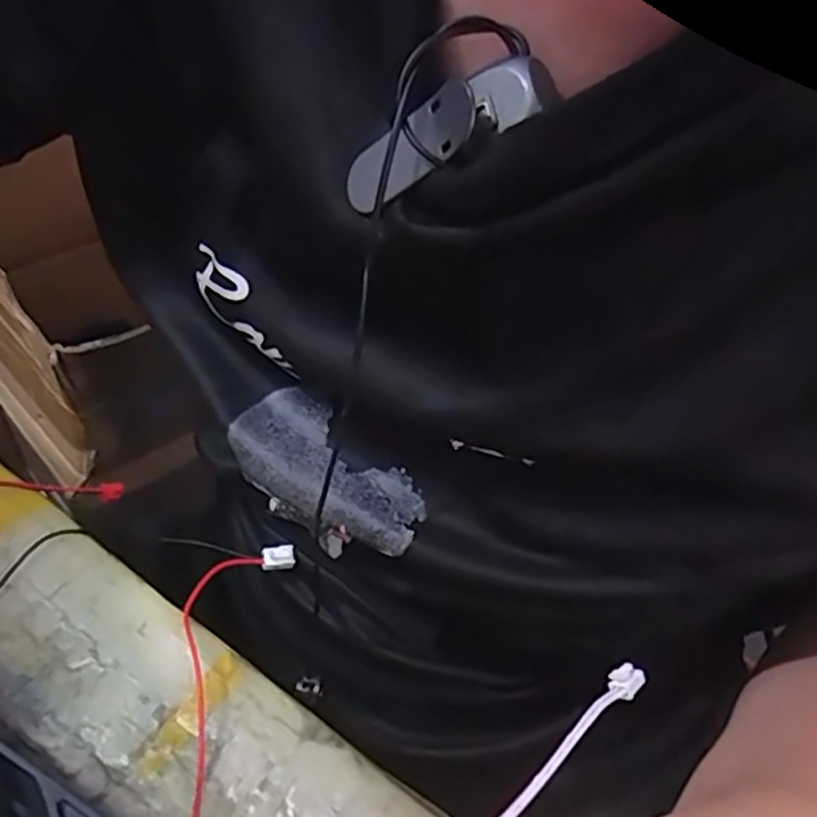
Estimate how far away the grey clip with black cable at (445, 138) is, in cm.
17.7
